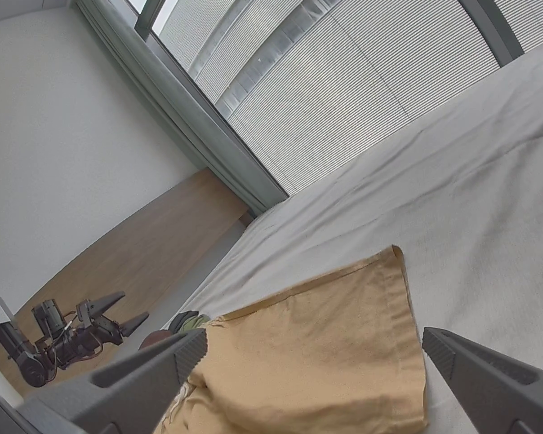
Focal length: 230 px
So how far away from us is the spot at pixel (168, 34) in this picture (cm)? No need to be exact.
129cm

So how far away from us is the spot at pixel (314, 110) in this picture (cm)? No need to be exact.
113cm

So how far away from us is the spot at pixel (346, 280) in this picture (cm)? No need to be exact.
31cm

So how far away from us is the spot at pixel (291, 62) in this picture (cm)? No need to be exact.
105cm

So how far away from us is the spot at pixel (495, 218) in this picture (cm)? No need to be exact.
18cm

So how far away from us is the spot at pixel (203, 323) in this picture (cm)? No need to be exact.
55cm

